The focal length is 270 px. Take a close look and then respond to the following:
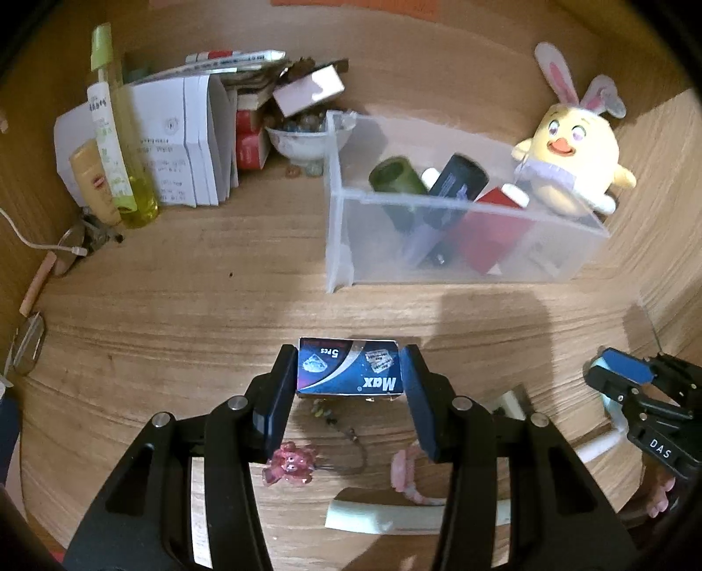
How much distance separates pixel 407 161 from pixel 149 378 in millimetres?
247

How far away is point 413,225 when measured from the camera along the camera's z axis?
0.481ft

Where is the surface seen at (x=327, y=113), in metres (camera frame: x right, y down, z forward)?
(-0.022, -0.161, 0.217)

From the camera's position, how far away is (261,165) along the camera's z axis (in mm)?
265

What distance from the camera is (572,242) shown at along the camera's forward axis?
167mm

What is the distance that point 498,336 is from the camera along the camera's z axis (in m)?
0.171

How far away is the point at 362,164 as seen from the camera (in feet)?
0.887

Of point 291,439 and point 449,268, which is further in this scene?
point 449,268

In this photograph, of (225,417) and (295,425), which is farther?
(295,425)

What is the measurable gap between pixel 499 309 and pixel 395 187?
0.125 metres

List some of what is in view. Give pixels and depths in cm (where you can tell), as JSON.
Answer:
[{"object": "tall yellow-green bottle", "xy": [116, 145]}, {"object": "pale green tube", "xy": [377, 517]}, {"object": "wooden counter", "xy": [176, 308], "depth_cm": 16.1}, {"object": "small blue box", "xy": [350, 368], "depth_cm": 11.1}, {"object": "small pink figurine", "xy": [290, 469], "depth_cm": 10.6}]

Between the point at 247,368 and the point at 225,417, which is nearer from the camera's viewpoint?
the point at 225,417

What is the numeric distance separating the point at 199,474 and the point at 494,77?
20.61 inches

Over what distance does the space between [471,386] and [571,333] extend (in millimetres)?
125

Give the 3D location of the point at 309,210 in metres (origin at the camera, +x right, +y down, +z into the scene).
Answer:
(-0.039, -0.069, 0.242)

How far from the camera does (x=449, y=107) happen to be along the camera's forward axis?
0.312 m

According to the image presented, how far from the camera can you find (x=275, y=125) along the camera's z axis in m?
0.251

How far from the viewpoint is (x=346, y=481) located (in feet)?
0.354
